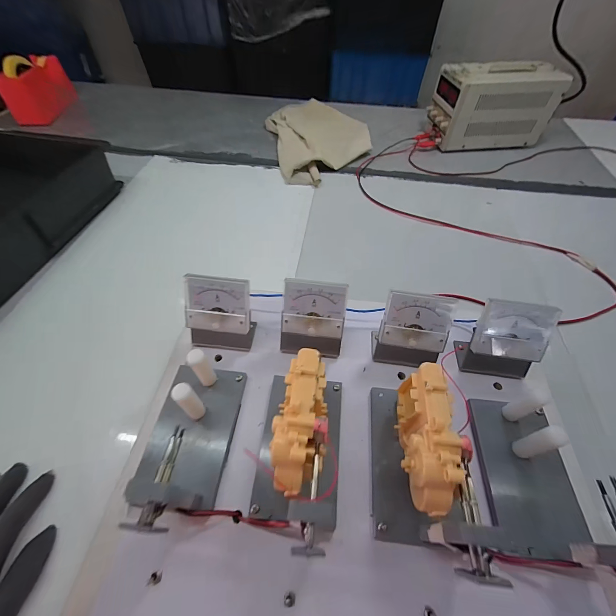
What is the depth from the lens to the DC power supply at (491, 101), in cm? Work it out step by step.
Opposite edges: (428, 108), (560, 102)
Actual size parallel to the image plane ≈ 33.1 cm
Size in the image = √((560 − 428)² + (108 − 102)²) = 132 px
Focal length ≈ 300 px
Distance from the camera = focal length × actual size / size in the image = 300 × 33.1 / 132 = 75.2 cm
